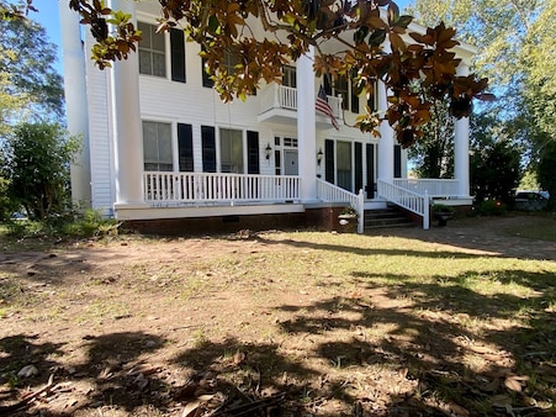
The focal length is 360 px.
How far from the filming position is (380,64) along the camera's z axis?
2171 millimetres

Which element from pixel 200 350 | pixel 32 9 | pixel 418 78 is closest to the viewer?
pixel 418 78

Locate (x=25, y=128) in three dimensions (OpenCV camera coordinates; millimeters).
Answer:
(-6926, -2188, 10741)

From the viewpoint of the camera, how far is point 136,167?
28.2 ft

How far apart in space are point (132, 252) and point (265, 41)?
14.9ft

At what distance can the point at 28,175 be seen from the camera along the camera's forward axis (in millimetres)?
10760

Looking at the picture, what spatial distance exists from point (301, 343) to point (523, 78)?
63.7 feet

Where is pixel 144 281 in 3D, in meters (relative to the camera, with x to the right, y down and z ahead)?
(-1.52, 0.85, 4.36)

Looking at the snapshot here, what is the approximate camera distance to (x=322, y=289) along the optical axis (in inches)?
158

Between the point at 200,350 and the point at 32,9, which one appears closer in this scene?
the point at 200,350

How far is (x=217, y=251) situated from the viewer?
6429mm

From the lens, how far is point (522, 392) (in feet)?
6.26

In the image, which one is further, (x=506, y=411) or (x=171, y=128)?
(x=171, y=128)

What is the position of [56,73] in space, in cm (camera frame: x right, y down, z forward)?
(-1340, -821, 2357)

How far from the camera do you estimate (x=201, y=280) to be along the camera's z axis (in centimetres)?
440

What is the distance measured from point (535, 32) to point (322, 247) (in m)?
12.8

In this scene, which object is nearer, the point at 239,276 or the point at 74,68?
the point at 239,276

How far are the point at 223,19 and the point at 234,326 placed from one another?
2267 millimetres

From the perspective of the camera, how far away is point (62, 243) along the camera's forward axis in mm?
6980

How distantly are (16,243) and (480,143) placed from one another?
19.8m

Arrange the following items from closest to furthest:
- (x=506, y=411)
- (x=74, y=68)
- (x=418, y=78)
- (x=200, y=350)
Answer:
1. (x=506, y=411)
2. (x=418, y=78)
3. (x=200, y=350)
4. (x=74, y=68)

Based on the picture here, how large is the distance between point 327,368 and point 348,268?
2.98 metres

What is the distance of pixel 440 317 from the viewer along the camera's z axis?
3041 millimetres
